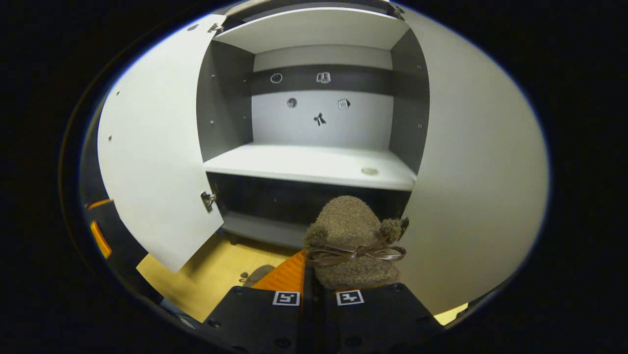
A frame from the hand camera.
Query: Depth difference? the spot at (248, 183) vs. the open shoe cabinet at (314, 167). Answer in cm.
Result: 23.1 cm.
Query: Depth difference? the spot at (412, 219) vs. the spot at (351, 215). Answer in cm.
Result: 8.6 cm.
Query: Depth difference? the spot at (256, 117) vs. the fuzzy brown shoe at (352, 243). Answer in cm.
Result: 39.9 cm.
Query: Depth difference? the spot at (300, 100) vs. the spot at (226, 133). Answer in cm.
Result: 6.4 cm.
